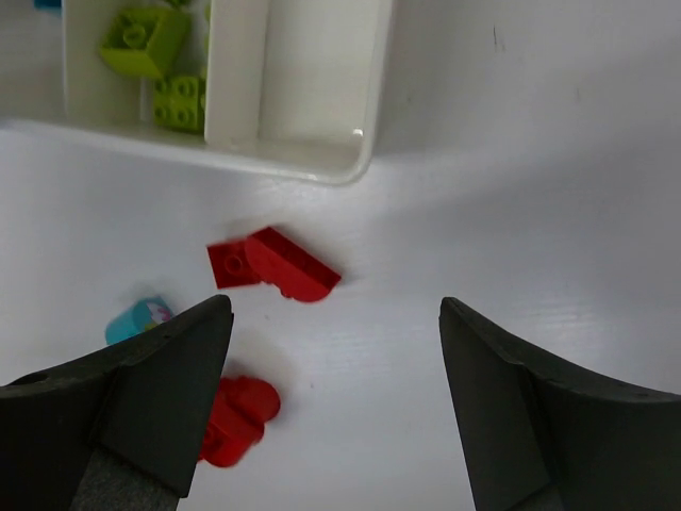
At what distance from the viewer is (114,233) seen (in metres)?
0.32

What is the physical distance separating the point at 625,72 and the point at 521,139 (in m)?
0.06

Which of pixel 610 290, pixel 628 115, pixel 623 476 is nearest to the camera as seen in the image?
pixel 623 476

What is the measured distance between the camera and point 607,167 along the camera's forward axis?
0.774ft

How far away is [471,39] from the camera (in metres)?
0.23

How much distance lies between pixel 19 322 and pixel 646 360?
1.593ft

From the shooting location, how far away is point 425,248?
0.884 feet

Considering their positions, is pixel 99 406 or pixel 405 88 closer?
pixel 99 406

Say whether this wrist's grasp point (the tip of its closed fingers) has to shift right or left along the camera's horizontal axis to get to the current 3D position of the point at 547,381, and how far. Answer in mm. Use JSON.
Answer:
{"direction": "right", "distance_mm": 41}

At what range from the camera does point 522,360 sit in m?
0.09

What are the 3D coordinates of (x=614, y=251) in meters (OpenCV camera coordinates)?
(0.157, 0.000, 0.245)

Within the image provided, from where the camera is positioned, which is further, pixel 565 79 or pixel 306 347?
pixel 306 347

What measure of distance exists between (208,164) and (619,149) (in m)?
0.22

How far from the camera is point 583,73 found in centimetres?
22.8

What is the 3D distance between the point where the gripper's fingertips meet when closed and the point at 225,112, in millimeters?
135

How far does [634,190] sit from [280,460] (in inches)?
12.40

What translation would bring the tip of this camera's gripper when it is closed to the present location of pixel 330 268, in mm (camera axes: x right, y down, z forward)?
(-8, -8, 138)

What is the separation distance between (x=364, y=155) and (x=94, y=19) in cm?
18.3

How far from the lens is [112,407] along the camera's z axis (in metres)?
0.08

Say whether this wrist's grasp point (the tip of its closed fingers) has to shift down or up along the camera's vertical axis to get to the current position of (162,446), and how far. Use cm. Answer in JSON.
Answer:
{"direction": "down", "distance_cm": 2.6}

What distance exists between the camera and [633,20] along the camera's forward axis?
0.713 ft

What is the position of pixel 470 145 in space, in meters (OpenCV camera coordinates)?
(0.072, -0.064, 0.249)

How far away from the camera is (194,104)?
25.5 cm

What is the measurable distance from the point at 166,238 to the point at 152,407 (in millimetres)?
241

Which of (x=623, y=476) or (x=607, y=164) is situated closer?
(x=623, y=476)

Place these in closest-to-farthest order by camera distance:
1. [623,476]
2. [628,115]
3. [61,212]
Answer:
[623,476], [628,115], [61,212]

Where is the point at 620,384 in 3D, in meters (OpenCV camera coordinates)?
(0.049, 0.024, 0.075)
